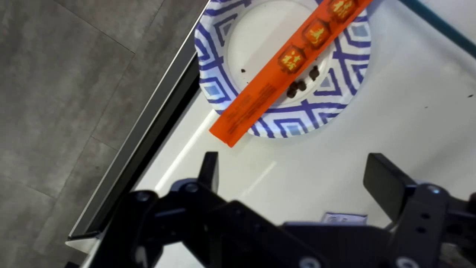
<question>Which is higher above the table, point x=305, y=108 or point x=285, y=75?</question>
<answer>It's point x=285, y=75.</answer>
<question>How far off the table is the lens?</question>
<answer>It's 27.4cm up.</answer>
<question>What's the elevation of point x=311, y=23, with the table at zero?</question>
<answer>Its height is 4.0cm.</answer>
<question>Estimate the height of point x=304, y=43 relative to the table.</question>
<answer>It's 4.2cm up.</answer>
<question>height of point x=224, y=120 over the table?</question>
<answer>Its height is 4.1cm.</answer>
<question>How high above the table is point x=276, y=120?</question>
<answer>Its height is 2.6cm.</answer>
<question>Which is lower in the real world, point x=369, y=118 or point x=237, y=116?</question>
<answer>Point x=369, y=118 is lower.</answer>
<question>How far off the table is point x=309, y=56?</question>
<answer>It's 4.0cm up.</answer>
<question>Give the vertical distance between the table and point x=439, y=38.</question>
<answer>It's 0.0cm up.</answer>
